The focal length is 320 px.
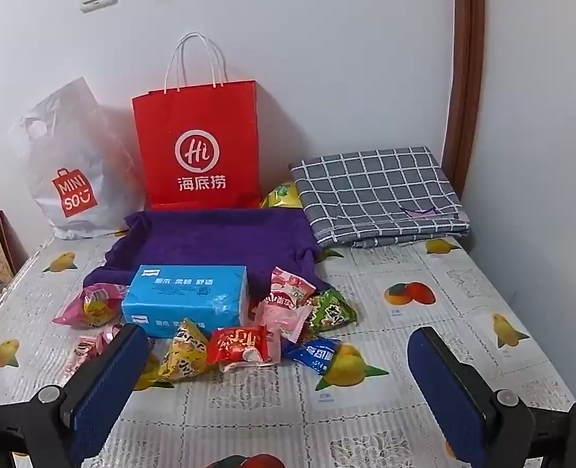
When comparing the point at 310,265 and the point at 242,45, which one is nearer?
the point at 310,265

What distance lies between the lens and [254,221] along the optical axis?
0.619 meters

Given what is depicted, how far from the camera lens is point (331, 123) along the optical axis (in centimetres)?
67.2

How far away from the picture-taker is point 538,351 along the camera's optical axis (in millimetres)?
331

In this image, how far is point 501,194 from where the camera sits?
0.582 meters

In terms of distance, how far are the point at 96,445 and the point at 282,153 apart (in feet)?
2.235

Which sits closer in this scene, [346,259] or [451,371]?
[451,371]

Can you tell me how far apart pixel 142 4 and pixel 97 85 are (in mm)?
202

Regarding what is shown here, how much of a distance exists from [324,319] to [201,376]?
0.164 metres

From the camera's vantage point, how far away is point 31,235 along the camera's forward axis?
738mm

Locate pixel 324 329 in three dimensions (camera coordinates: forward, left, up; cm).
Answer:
(39.4, -4.6, -12.1)

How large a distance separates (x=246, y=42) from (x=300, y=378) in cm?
59.9

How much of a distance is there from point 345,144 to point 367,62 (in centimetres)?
19.4

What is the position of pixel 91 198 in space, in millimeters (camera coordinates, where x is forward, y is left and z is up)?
(553, 389, 71)

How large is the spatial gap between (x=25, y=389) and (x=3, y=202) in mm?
703

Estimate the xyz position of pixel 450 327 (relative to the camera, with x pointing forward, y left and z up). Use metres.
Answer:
(0.392, -0.225, -0.128)

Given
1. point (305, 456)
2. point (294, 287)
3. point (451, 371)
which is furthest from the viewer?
point (294, 287)

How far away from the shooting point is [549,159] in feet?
1.397

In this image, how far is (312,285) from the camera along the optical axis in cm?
42.5

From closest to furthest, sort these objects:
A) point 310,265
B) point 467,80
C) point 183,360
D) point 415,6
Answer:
point 183,360, point 310,265, point 415,6, point 467,80

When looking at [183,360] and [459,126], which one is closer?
[183,360]

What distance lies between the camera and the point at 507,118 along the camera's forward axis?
0.520 metres

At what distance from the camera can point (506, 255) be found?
22.86 inches
